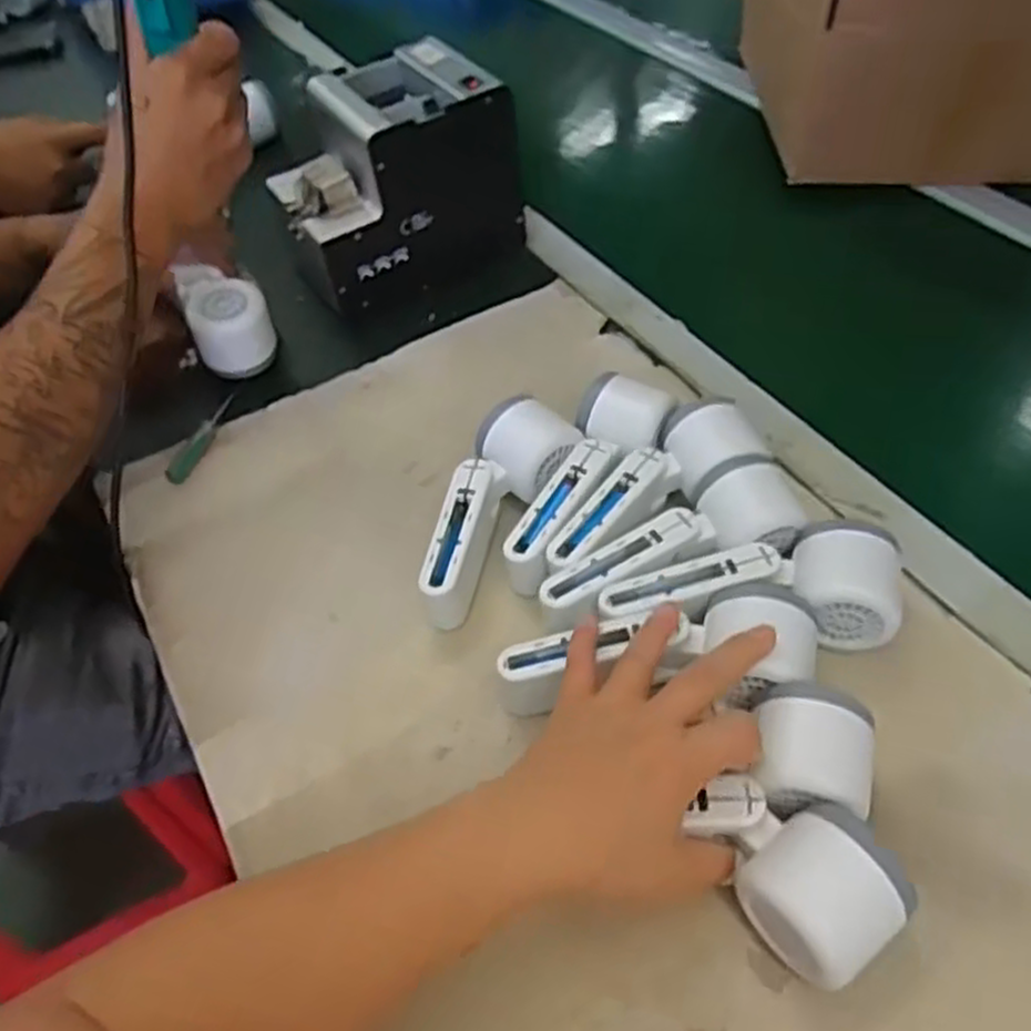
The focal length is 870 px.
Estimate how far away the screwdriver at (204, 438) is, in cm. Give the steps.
Edges: (234, 392), (169, 482)
Physical size across the view ≈ 8.2 cm
Size in the image = √((234 − 169)² + (482 − 392)²) = 111 px
Depth = focal length × physical size ÷ size in the image = 870 × 8.2 ÷ 111 = 64.3 cm
